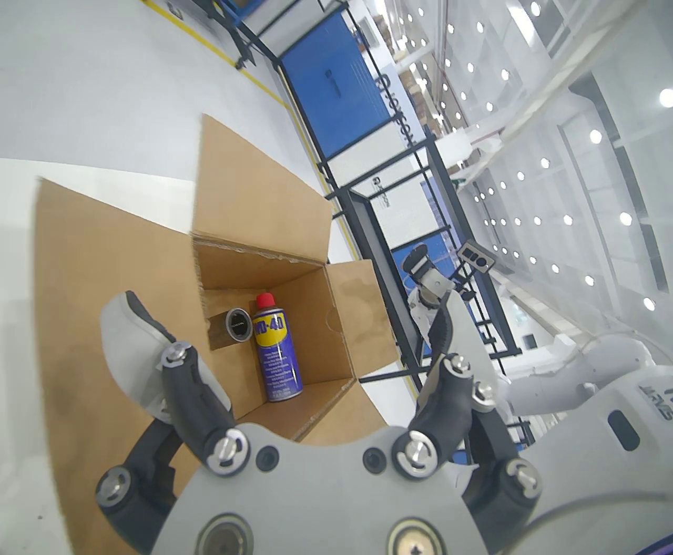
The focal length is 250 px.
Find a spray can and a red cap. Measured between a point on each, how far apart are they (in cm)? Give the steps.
Spray can: pixel (279, 365), depth: about 45.1 cm
Red cap: pixel (265, 301), depth: about 48.0 cm
Gap across the image: about 11.6 cm
Depth gap = 48.0 - 45.1 = 2.9 cm
Straight-line distance = sqrt(gap across the image^2 + depth gap^2) = sqrt(11.6^2 + 2.9^2) = 12.0 cm
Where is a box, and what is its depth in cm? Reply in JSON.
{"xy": [260, 230], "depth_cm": 31.9}
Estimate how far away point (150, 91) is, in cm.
128.7
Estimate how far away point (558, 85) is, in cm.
334.3
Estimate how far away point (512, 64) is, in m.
3.634
